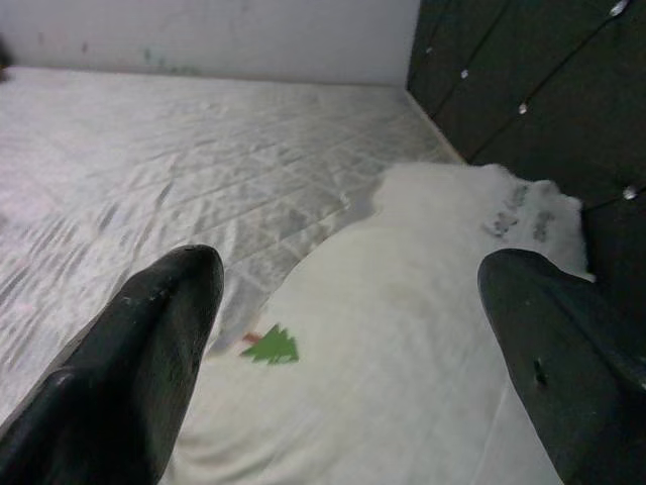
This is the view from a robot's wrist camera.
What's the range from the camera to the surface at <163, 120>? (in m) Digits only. 1.003
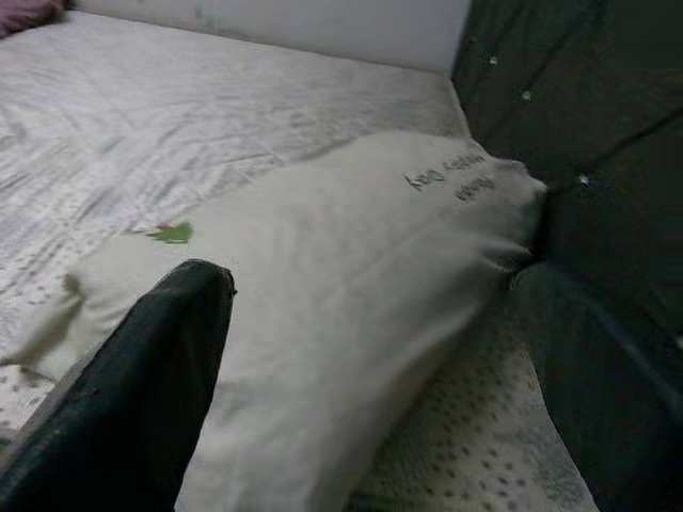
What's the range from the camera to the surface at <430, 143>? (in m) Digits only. 0.585
